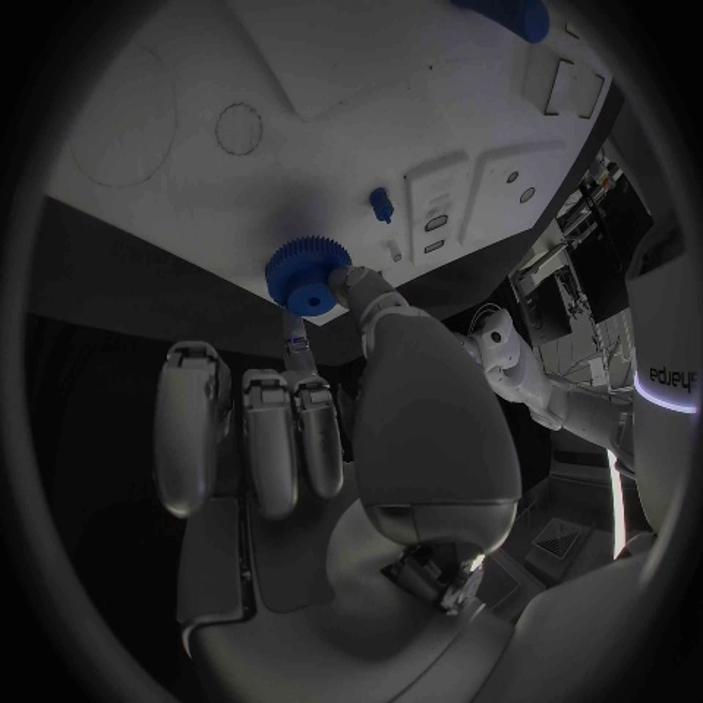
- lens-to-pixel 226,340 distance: 0.252 m
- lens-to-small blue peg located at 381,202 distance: 0.125 m
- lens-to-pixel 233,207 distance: 0.099 m
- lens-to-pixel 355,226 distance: 0.153 m
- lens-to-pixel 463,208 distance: 0.154 m
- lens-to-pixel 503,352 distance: 0.272 m
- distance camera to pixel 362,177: 0.114 m
